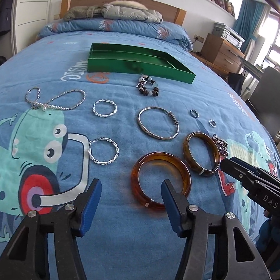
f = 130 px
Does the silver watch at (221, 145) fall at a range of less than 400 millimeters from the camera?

yes

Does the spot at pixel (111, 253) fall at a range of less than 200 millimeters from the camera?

yes

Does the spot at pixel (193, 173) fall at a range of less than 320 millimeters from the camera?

yes

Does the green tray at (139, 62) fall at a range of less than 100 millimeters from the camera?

no

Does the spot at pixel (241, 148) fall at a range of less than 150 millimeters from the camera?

no

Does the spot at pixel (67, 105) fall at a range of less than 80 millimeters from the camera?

no

